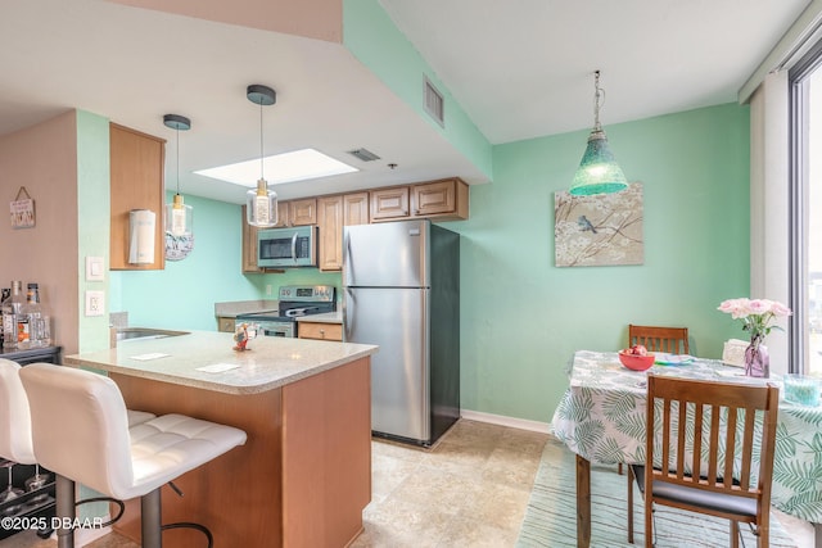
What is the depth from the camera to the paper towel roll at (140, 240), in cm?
204.1
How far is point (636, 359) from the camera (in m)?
1.892
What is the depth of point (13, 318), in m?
1.864
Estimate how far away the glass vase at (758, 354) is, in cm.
174.5
